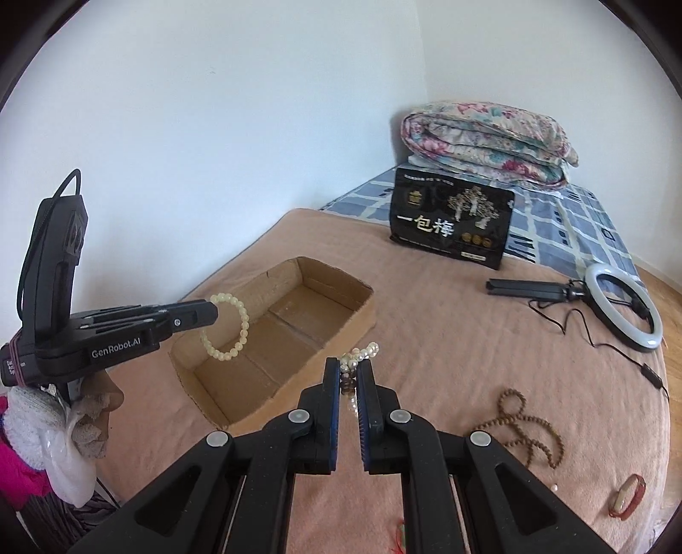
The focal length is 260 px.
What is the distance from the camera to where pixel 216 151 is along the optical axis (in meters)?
0.447

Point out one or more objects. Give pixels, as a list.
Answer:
- red bracelet (629, 497)
- pearl necklace (360, 354)
- brown bead necklace (529, 426)
- ring light (622, 305)
- box (341, 315)

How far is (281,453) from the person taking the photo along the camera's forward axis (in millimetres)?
61

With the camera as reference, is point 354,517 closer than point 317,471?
No

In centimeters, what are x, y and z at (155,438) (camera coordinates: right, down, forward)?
(-26.8, 20.3, 26.1)

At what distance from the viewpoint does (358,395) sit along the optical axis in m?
0.099

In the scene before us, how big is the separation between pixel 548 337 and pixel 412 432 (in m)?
0.379

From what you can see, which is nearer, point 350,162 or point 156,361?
point 156,361

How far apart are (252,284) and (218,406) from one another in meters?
0.190

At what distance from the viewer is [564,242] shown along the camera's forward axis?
1.678ft

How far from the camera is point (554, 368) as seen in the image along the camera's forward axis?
27.1cm

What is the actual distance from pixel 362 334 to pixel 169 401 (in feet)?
1.019

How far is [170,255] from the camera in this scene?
0.446 meters

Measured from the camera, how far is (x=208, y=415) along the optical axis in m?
0.231

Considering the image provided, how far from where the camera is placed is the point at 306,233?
0.597 m

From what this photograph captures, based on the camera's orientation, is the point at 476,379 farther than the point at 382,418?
Yes

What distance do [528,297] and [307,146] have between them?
651mm

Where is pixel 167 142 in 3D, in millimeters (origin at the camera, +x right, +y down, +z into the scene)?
(-334, -293, 351)
